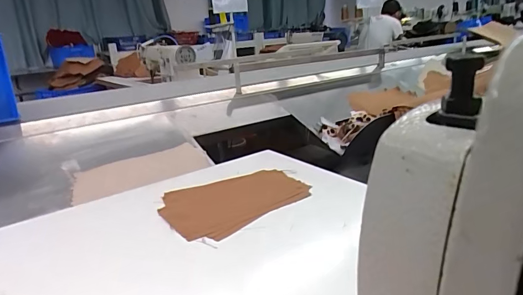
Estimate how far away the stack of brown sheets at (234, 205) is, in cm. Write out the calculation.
Edge pixels: (164, 219), (310, 186)
Physical size ≈ 23.3 cm
Size in pixels = √((310 − 164)² + (219 − 186)²) = 150 px
Focal length ≈ 380 px
Depth = focal length × physical size ÷ size in pixels = 380 × 23.3 ÷ 150 = 59.0 cm
